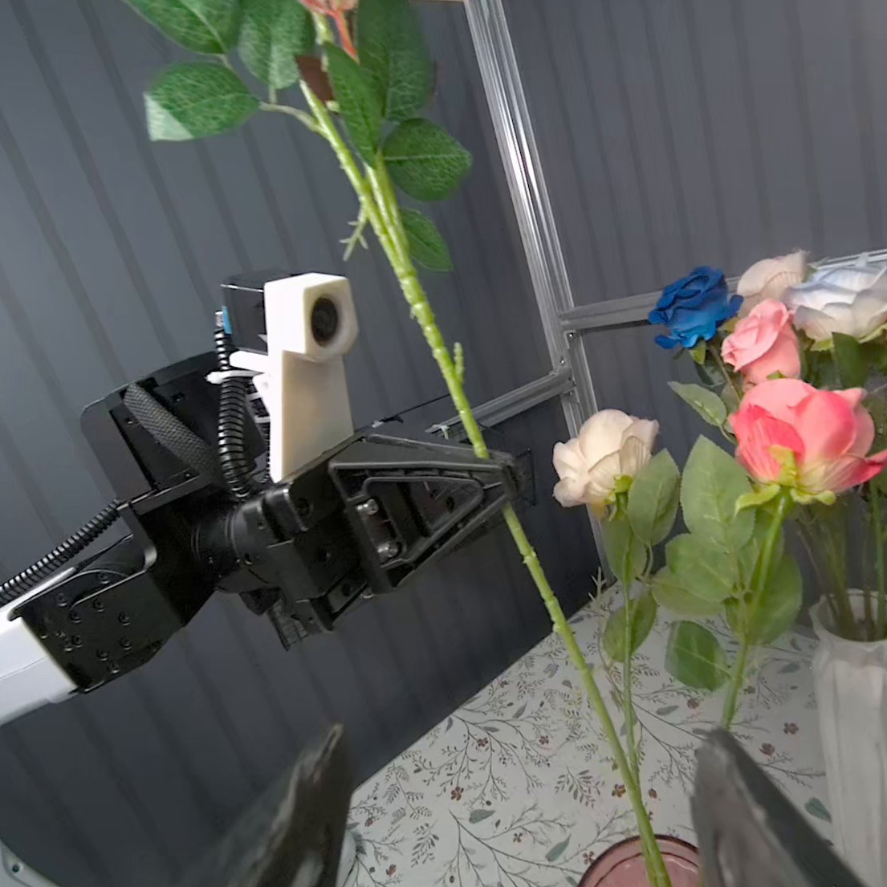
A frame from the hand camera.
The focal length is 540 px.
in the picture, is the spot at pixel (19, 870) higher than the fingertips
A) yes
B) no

B

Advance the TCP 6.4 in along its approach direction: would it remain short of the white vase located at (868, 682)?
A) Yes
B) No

A

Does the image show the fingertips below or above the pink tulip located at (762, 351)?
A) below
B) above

A

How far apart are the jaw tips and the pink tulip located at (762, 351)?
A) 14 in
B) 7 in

A

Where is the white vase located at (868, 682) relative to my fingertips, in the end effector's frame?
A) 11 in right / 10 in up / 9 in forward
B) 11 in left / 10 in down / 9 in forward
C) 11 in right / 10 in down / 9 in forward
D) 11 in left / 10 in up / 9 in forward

C

